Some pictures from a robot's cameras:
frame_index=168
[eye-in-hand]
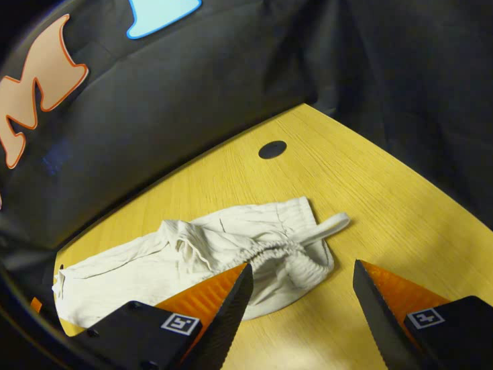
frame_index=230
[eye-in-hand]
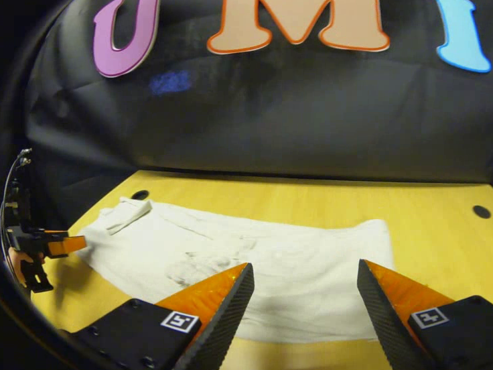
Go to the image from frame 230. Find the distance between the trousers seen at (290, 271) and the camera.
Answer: About 11.3 in
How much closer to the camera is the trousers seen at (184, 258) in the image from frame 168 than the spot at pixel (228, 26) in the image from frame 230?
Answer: 2.3 in
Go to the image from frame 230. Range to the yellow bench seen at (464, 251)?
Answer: About 8.6 in
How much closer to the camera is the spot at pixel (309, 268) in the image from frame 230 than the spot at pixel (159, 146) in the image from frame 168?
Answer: 6.6 in
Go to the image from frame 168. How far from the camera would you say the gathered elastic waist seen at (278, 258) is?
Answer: About 7.6 in
